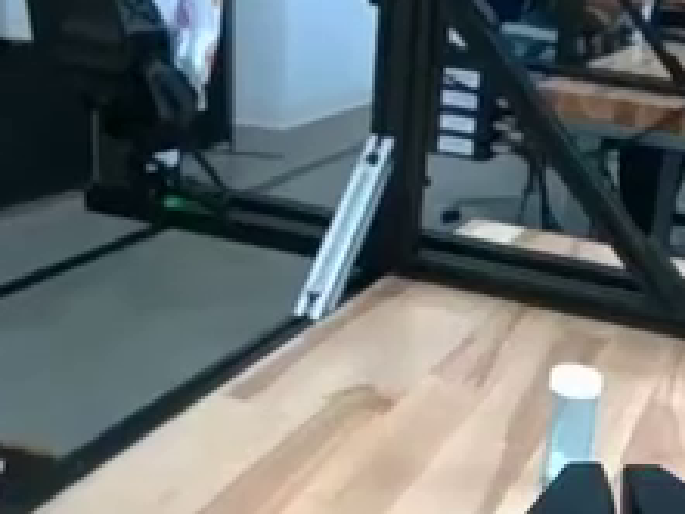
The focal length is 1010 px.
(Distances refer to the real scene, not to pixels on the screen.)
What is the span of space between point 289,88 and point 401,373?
3977 millimetres

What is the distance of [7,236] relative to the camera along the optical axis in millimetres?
3697

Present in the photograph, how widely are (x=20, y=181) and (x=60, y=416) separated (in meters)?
1.598

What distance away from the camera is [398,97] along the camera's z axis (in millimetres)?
766

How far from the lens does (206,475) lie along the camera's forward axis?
1.699 ft

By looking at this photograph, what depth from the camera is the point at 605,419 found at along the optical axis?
0.587m

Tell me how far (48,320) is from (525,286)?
2422mm

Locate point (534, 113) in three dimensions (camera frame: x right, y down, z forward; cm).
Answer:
(14.2, -10.6, 74.2)

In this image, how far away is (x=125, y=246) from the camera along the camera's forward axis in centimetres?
364.9

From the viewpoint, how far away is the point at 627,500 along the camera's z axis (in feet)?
0.296

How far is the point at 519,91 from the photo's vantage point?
744 mm

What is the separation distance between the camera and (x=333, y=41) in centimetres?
467.5

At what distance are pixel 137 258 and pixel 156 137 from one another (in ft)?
8.927

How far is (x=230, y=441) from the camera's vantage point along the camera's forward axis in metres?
0.553

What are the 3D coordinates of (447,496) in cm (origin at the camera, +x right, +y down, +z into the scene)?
(5.3, 12.0, 50.1)

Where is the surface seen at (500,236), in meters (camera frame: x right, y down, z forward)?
(0.141, -0.018, 0.891)

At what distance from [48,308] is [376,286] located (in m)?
2.458

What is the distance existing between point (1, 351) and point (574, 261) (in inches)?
89.45
